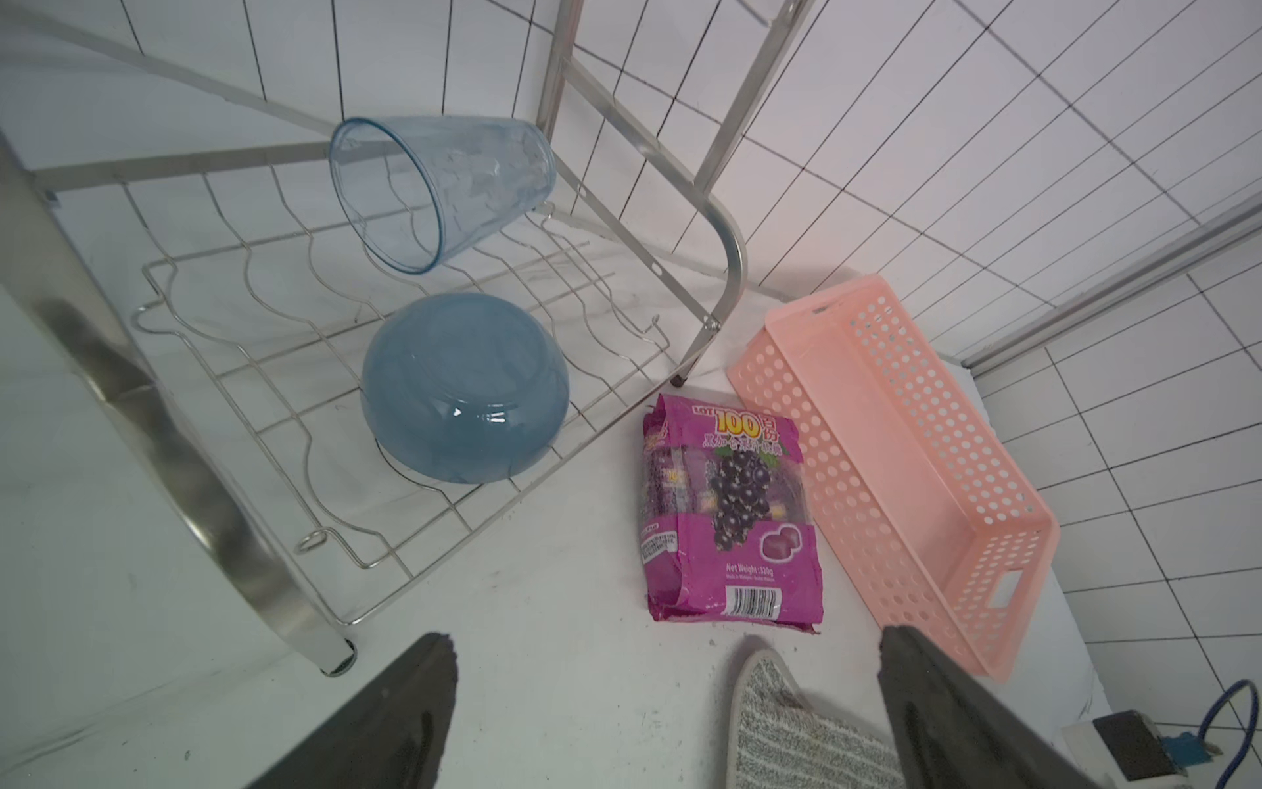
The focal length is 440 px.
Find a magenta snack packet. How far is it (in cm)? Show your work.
Location: (729, 557)
Edge pixels: (729, 619), (736, 409)
Apparent size = sqrt((736 - 729)**2 + (619 - 409)**2) = 210 px
Real size ~ 15.1 cm
Depth = focal length * real size / apparent size = 440 * 15.1 / 210 = 31.6 cm
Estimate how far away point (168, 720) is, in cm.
20.1
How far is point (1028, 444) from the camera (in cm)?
65.3
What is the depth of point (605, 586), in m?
0.32
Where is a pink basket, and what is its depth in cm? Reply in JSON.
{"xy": [935, 521], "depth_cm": 52.1}
